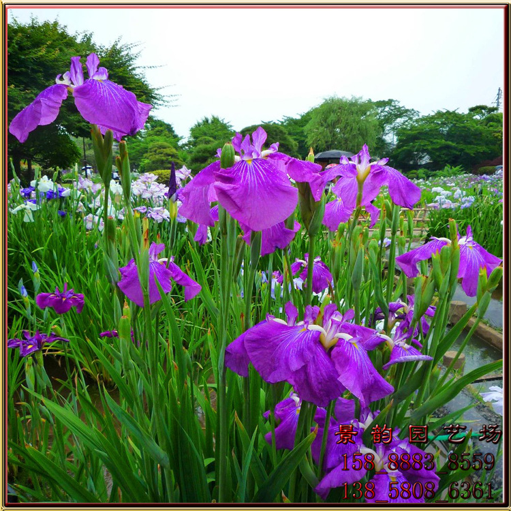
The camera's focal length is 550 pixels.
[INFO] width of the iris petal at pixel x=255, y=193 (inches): 3
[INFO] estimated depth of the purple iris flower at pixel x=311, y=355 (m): 0.51
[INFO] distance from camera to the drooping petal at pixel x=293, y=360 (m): 0.51
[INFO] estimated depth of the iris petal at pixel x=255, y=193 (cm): 50
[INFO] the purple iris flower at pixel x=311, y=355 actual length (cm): 16
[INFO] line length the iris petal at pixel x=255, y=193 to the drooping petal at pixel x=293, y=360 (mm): 159
